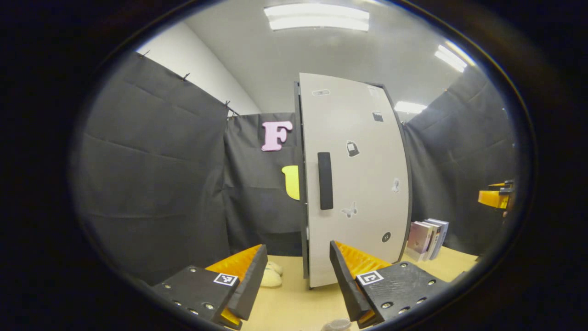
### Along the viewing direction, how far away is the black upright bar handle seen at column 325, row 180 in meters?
0.394 m, roughly.

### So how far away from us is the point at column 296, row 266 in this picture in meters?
0.627 m from the camera.

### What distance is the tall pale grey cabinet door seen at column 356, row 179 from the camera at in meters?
Looks like 0.413 m.

